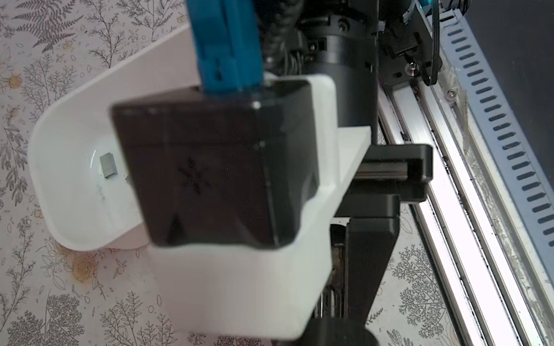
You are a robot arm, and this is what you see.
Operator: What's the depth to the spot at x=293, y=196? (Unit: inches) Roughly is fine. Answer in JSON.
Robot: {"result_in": 2}
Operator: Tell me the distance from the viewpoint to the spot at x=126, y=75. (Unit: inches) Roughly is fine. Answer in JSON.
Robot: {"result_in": 15}
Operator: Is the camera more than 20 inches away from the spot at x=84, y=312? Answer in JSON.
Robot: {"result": false}
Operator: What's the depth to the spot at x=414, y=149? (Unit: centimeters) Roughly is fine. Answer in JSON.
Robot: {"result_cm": 12}
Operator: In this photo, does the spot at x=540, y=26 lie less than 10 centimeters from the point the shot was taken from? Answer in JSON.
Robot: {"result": false}
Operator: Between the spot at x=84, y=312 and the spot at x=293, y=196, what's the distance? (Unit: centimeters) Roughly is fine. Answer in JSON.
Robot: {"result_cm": 40}
